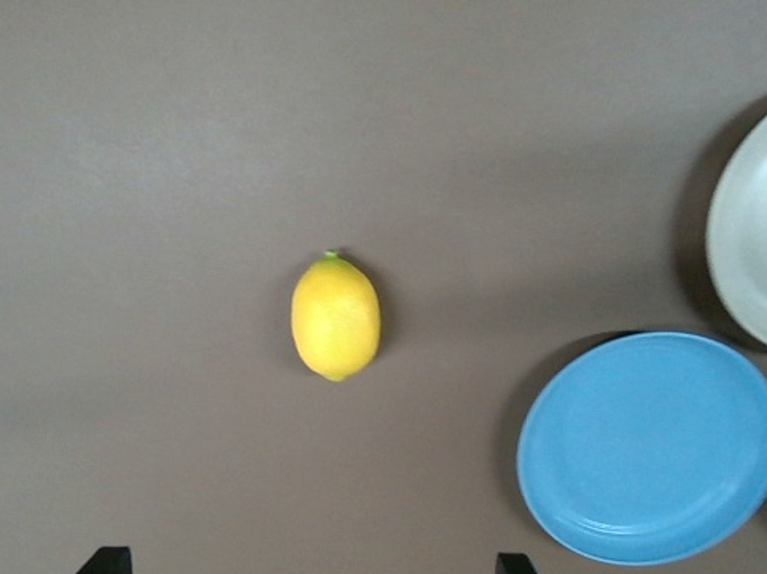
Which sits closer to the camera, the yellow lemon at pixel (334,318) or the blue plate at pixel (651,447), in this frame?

yellow lemon

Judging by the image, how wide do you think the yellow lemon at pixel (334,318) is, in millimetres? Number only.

63

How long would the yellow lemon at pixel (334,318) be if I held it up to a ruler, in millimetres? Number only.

90

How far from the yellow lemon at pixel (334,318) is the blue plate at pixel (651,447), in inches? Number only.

10.9

